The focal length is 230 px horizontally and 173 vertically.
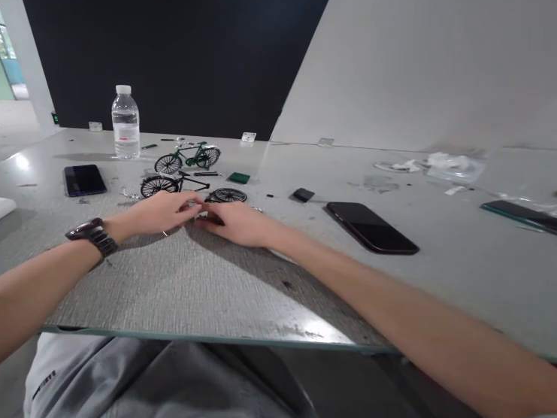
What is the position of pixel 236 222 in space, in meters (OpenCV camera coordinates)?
(-0.055, 0.026, 0.331)

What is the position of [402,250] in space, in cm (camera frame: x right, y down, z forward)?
(17.2, 8.2, 47.9)

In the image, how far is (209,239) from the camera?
1.153 feet

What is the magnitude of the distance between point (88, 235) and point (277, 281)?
0.246 metres

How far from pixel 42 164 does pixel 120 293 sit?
488 millimetres

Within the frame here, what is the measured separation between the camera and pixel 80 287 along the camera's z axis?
0.211 m

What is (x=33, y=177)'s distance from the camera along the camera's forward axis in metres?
0.343

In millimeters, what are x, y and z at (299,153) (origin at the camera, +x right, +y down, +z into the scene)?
(62, -245, 861)

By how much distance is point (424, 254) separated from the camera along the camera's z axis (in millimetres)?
495

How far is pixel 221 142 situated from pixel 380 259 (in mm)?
653

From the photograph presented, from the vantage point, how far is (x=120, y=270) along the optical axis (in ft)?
0.818

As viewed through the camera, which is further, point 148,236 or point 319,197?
point 319,197

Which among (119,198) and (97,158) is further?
(97,158)

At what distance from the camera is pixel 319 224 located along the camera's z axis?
48.3 cm

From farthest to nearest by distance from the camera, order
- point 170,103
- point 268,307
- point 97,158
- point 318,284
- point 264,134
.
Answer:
point 264,134
point 170,103
point 97,158
point 318,284
point 268,307

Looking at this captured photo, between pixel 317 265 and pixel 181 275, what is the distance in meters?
0.160

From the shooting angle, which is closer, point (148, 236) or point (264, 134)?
point (148, 236)

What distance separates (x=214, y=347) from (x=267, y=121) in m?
0.845

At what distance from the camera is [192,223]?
366 millimetres

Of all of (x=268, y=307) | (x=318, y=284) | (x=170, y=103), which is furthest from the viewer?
(x=170, y=103)

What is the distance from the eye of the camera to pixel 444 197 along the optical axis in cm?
76.2

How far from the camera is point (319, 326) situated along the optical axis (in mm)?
298

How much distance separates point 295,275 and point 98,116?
2.924 feet
